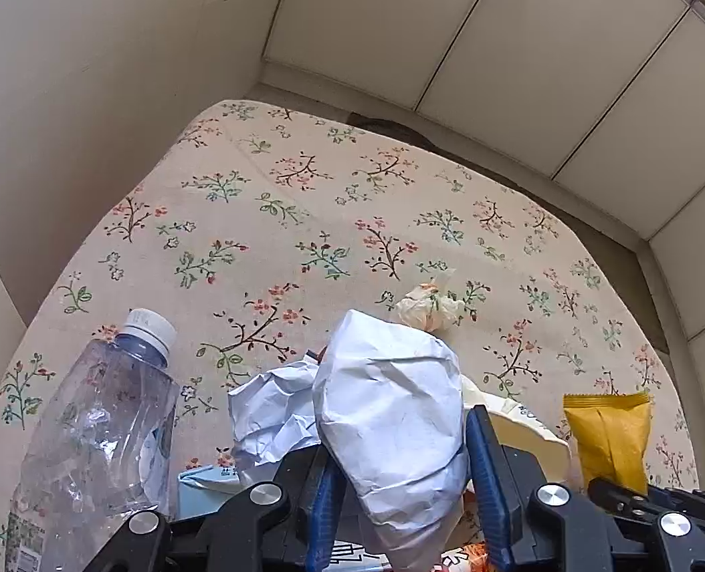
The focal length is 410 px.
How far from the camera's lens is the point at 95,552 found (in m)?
0.127

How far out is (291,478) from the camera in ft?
0.280

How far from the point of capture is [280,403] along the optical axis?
0.132 m

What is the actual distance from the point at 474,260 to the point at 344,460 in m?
0.295

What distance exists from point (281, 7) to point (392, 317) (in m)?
0.842

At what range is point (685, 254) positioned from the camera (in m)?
0.854

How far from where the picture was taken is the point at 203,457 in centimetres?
20.1

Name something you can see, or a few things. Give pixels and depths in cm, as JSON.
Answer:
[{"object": "crumpled white paper wad", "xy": [392, 407], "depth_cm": 9.8}]

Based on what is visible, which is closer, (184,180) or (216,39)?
(184,180)

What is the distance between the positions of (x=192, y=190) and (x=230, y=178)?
0.036 m

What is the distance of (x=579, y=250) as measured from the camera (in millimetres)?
454

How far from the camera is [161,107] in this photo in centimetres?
53.6

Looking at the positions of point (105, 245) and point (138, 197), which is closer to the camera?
point (105, 245)

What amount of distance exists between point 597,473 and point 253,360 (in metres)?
0.245

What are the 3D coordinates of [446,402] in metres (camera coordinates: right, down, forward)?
(0.025, 0.032, 0.107)

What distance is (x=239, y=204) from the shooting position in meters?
0.313

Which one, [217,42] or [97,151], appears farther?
[217,42]

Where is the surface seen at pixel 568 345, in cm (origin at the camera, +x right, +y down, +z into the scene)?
(19.8, 5.3, 34.1)
